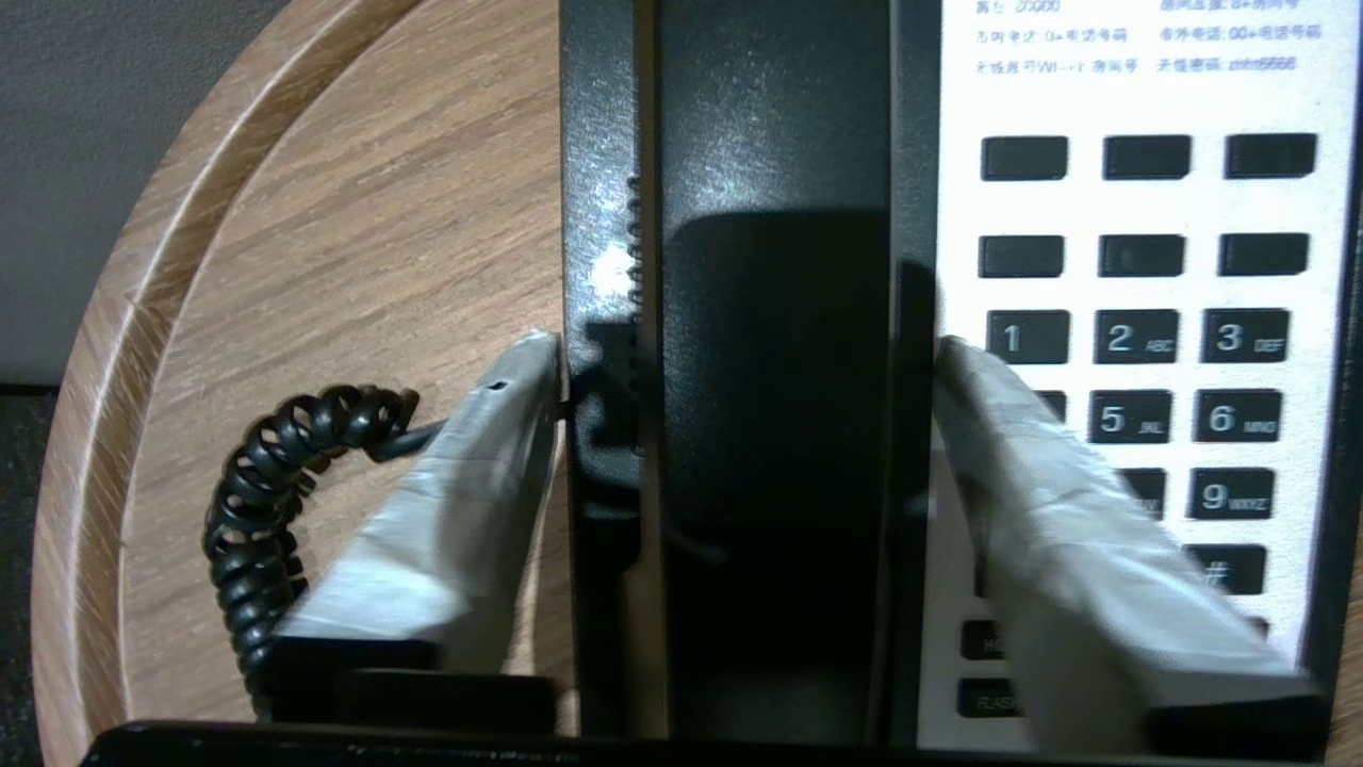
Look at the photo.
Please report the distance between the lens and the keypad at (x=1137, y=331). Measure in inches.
Estimated at 4.8 inches.
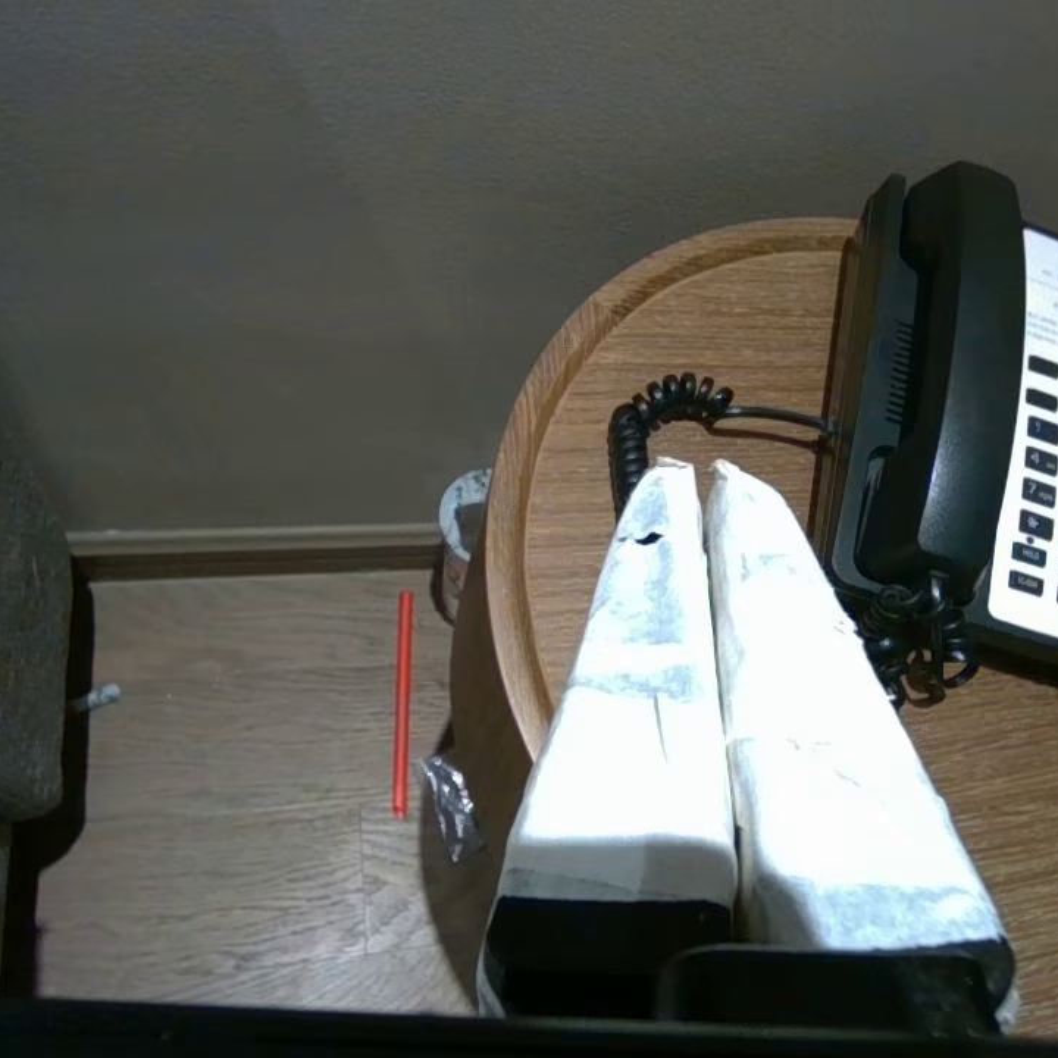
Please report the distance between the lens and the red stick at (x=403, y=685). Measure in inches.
Estimated at 38.3 inches.
